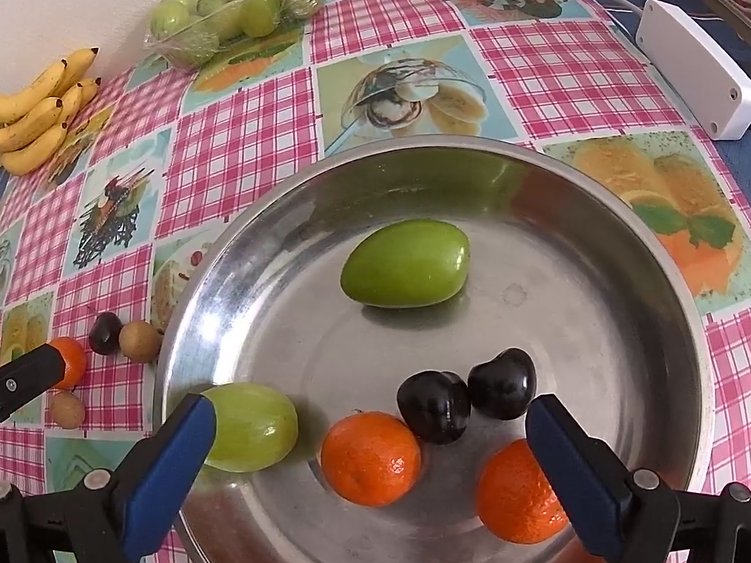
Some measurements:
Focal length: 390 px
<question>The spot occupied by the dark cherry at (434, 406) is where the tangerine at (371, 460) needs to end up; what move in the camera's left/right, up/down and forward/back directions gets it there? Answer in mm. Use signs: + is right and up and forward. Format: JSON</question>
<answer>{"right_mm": 23, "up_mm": 17, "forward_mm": 8}</answer>
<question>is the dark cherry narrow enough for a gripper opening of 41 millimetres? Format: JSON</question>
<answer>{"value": true}</answer>
